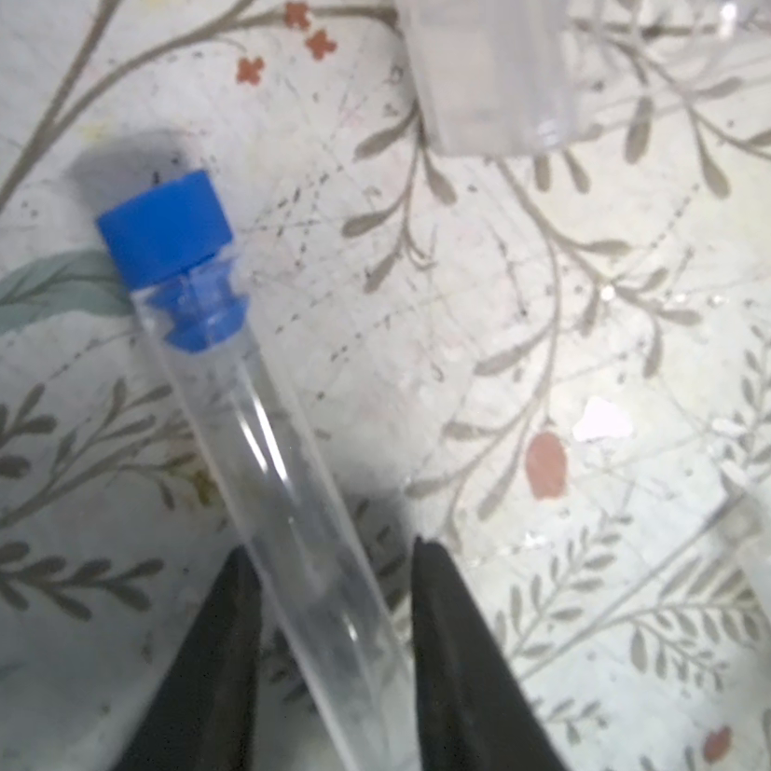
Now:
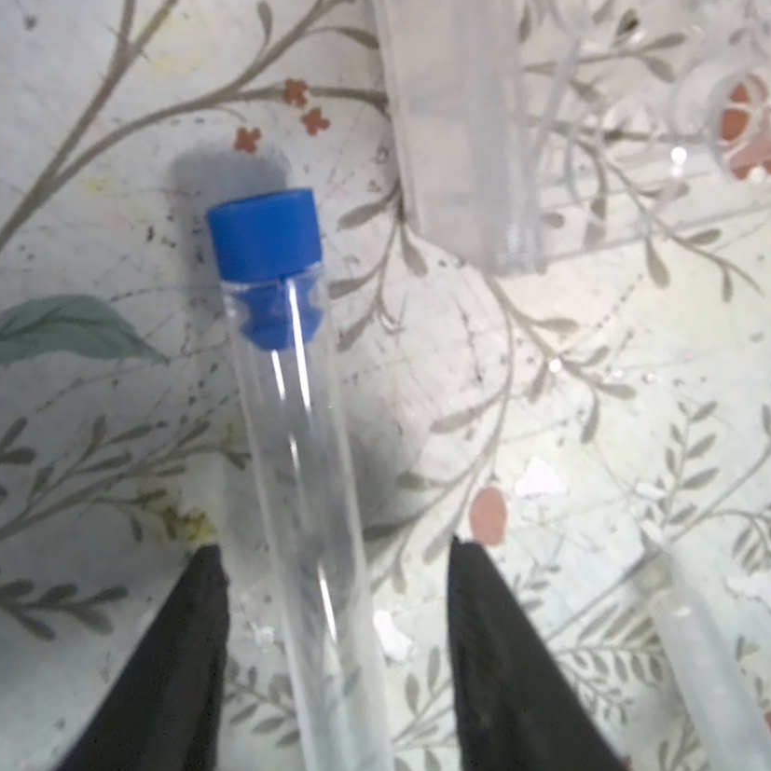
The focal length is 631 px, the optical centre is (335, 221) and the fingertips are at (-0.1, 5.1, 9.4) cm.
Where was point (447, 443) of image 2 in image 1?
[494, 386]
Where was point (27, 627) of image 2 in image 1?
[62, 607]
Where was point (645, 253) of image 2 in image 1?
[699, 160]
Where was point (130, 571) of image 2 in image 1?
[164, 541]
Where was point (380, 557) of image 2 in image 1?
[431, 516]
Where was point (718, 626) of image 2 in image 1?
out of view
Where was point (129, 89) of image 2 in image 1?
[121, 27]
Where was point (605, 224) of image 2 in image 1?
[650, 130]
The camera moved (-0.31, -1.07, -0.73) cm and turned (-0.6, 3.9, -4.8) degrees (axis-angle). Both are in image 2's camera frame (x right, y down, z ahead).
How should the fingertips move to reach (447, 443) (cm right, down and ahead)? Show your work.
In image 1: (494, 386)
Lens distortion: small, but non-square pixels can throw off triangulation
Depth by eye ≈ 10.9 cm
Right of the camera ≈ 1.9 cm
Down from the camera ≈ 3.6 cm
Offset = (right, down, depth) - fingertips = (1.9, 3.6, 10.9) - (-0.1, 5.1, 9.4) = (2.0, -1.5, 1.5) cm
Between the fingers? no
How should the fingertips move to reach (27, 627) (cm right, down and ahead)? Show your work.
In image 1: (62, 607)
Lens distortion: small
With the camera's turn undone = (62, 607) rotated by (0.6, -3.9, 4.8) degrees = (-21, 584)
Disparity in x = -21 - 27 = -48 px
Pixels from centre = -21 - 335 = -356 px
Depth = (focal length * move right - pixels from centre * move ahead) / disparity = (631 * (-0.31) - (-356) * (-0.73)) / (-48) = (-195.61 - 259.88) / (-48) = -455.49 / (-48) = 9.5 cm
Right of the camera ≈ -4.7 cm
Down from the camera ≈ 5.7 cm
Offset = (right, down, depth) - fingertips = (-4.7, 5.7, 9.5) - (-0.1, 5.1, 9.4) = (-4.6, 0.6, 0.1) cm
Between the fingers? maybe
